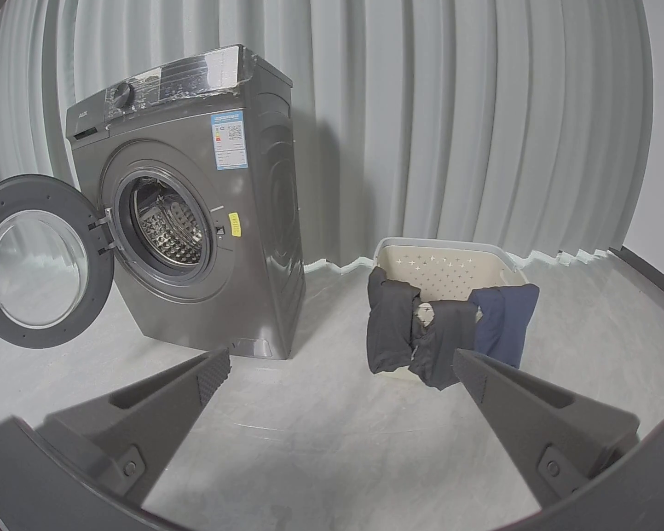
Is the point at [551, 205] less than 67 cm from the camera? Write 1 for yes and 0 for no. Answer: 0
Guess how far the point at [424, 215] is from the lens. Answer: About 104.9 cm.
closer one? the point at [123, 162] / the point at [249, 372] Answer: The point at [123, 162] is closer.
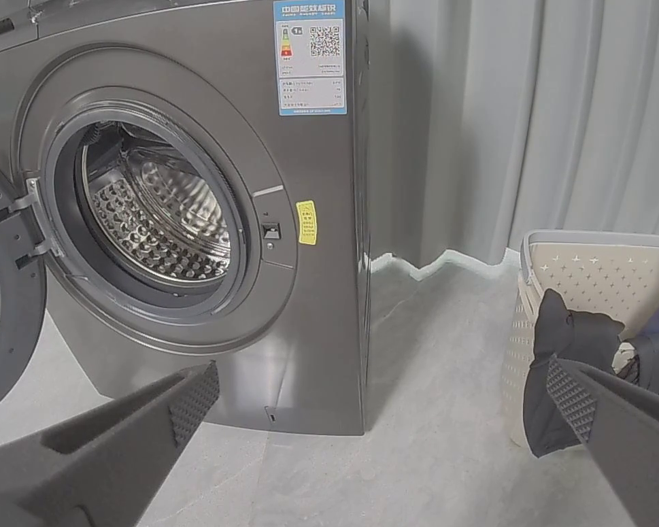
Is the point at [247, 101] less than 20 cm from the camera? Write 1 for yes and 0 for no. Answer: 0
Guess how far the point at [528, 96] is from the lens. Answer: About 75.6 cm.
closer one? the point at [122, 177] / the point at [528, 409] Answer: The point at [528, 409] is closer.
